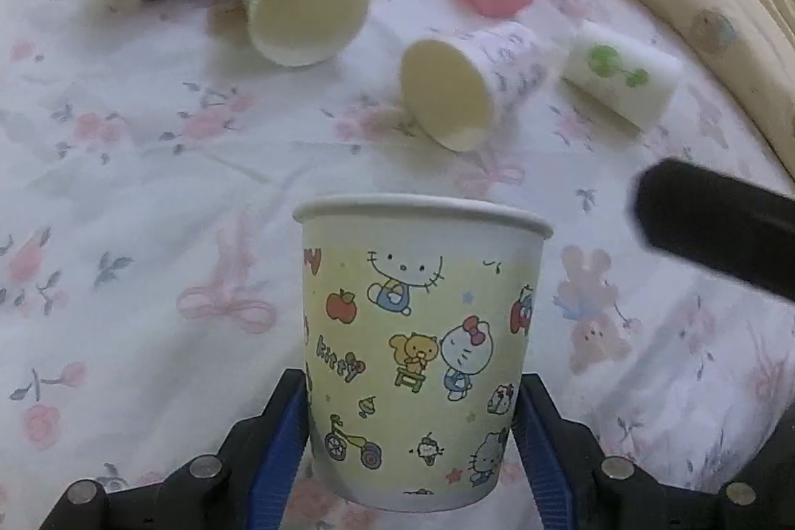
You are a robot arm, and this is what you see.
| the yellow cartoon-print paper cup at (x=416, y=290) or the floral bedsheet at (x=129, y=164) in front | The yellow cartoon-print paper cup. |
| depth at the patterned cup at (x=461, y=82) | 215 mm. |
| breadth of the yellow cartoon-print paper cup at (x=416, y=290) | 52 mm. |
